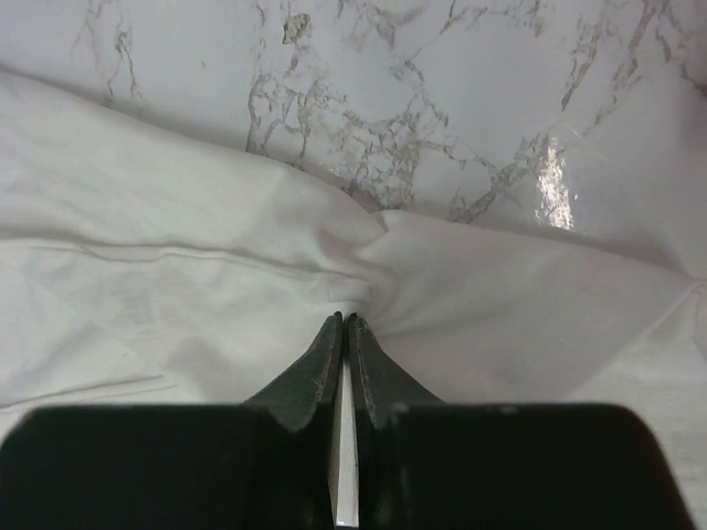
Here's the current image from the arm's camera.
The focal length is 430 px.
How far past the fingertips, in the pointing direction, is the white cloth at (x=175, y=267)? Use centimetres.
4.4
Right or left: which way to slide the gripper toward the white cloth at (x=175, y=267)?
left
